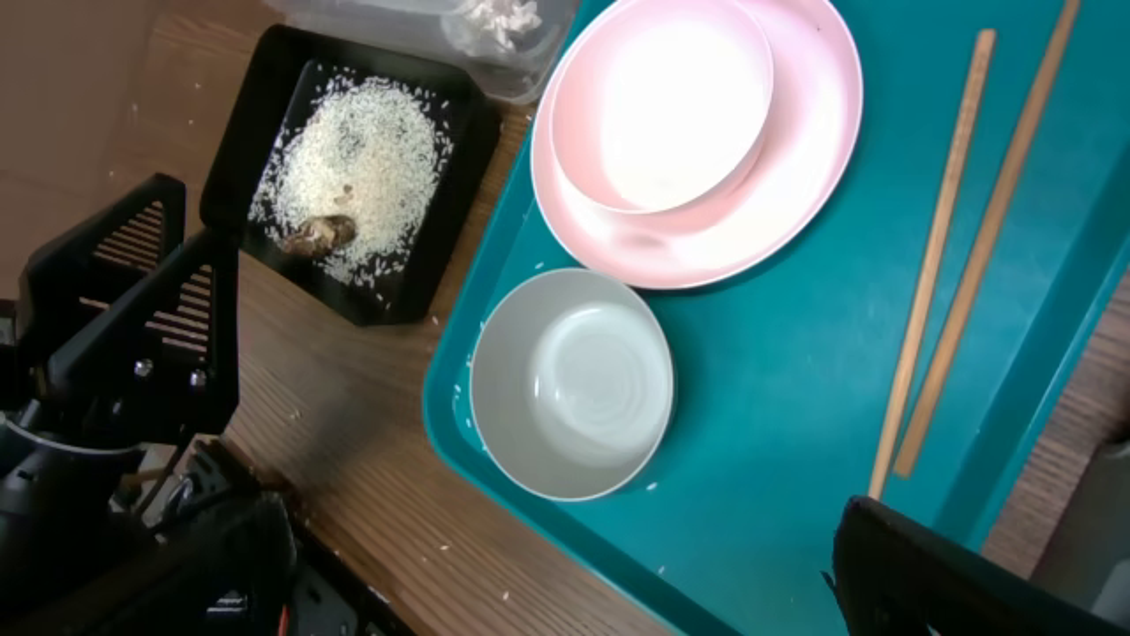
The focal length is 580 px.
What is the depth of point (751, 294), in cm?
30.4
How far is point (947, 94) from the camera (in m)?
0.270
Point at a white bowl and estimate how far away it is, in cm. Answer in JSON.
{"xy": [571, 364], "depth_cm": 34.7}
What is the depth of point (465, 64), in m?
0.395
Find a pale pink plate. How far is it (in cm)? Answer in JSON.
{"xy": [677, 249], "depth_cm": 31.6}
